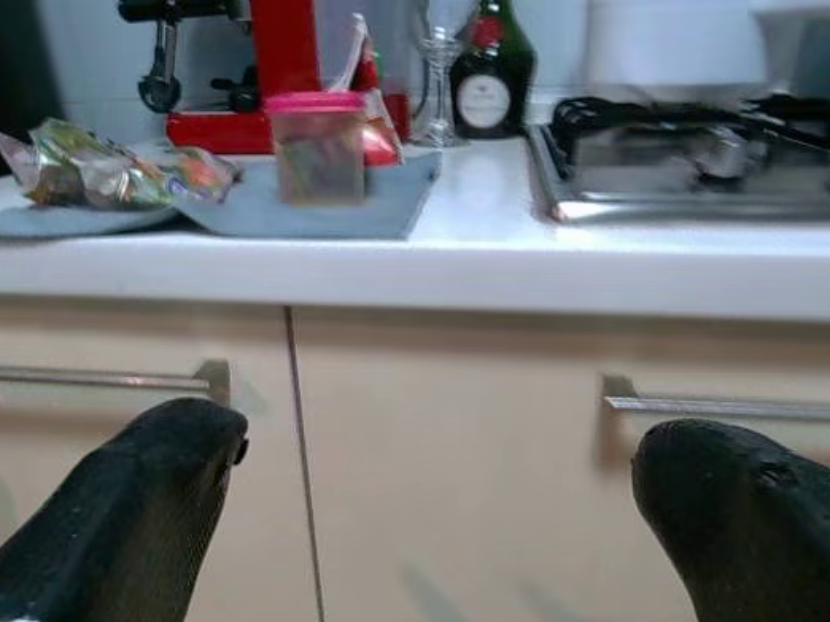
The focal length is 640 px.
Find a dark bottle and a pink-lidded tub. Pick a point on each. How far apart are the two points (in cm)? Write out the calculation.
Dark bottle: at (492, 72), depth: about 70.8 cm
Pink-lidded tub: at (315, 126), depth: about 39.5 cm
Gap across the image: about 24.1 cm
Depth gap = 70.8 - 39.5 = 31.3 cm
Distance = sqrt(gap across the image^2 + depth gap^2) = sqrt(24.1^2 + 31.3^2) = 39.5 cm
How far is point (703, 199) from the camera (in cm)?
36.0
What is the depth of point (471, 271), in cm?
33.9
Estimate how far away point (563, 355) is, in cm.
36.2
